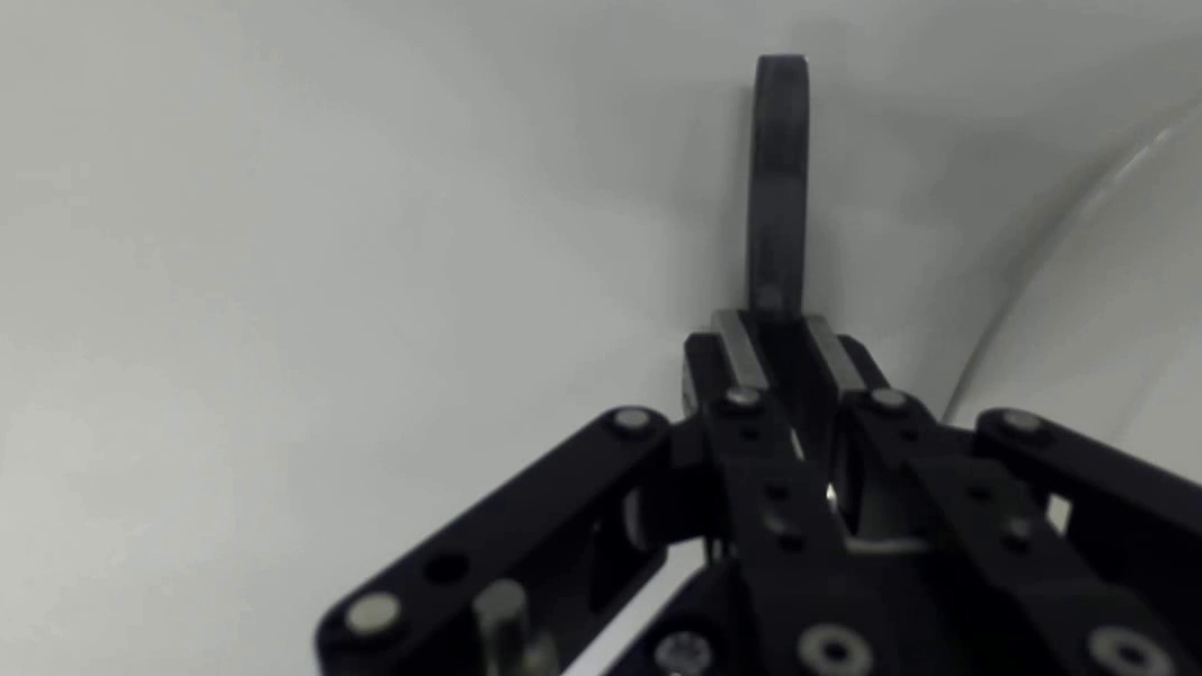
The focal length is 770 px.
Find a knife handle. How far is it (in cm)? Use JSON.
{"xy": [780, 181], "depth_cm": 15.7}
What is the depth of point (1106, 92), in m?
0.159
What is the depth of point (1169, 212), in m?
0.157
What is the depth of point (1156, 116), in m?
0.158
